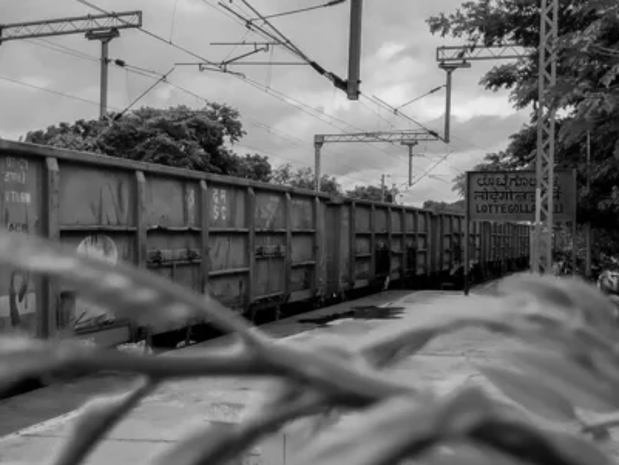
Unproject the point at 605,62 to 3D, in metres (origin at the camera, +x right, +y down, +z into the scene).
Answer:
(2.30, -1.32, 6.09)

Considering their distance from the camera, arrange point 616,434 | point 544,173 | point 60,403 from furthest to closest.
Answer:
point 544,173 → point 60,403 → point 616,434

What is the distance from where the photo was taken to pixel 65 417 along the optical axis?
4.93 metres

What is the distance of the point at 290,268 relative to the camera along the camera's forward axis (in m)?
11.8

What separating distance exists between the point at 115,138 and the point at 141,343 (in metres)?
21.3

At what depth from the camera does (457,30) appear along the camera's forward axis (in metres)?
14.2

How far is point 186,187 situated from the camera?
883cm

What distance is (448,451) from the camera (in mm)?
266

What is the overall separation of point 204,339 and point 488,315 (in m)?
8.83

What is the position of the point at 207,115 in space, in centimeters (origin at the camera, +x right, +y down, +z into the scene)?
(-371, -429, 2957)

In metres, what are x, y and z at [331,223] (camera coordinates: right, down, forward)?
(0.37, -0.16, 13.72)

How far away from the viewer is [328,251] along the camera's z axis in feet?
44.5

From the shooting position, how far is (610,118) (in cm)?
575

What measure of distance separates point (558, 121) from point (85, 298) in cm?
1420

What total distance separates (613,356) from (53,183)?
6547 millimetres

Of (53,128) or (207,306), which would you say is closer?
(207,306)

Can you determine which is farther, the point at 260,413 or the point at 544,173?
the point at 544,173

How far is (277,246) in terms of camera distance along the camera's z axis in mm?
11305

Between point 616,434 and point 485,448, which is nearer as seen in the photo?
point 485,448

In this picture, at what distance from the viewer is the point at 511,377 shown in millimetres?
311

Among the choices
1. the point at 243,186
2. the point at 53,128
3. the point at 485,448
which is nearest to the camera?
the point at 485,448

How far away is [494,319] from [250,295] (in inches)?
398

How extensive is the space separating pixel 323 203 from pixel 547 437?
1302cm
